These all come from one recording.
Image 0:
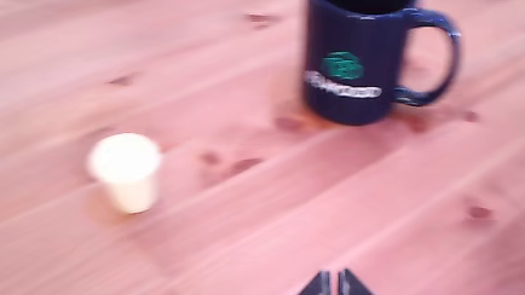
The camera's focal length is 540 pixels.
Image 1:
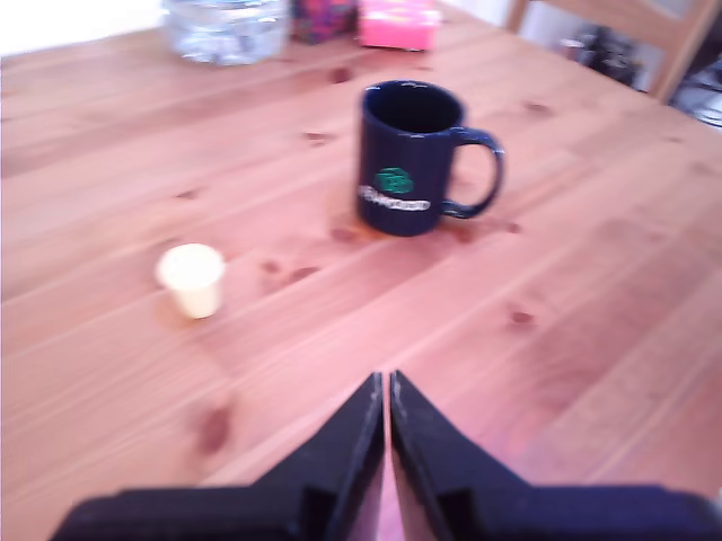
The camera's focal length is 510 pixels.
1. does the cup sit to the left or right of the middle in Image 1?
Left
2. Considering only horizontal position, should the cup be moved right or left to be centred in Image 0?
Right
